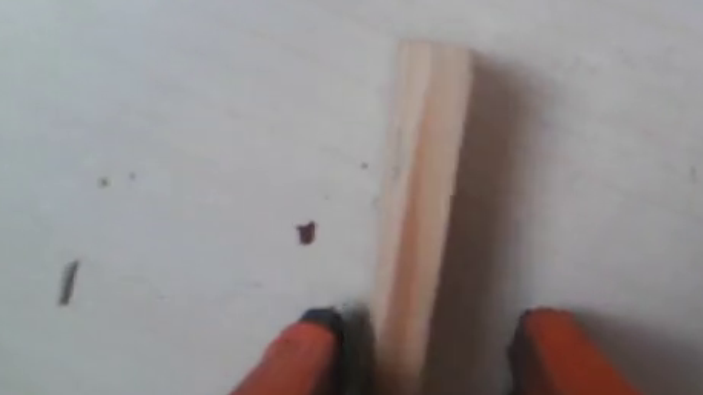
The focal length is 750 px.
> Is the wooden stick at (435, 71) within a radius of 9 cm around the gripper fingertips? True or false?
True.
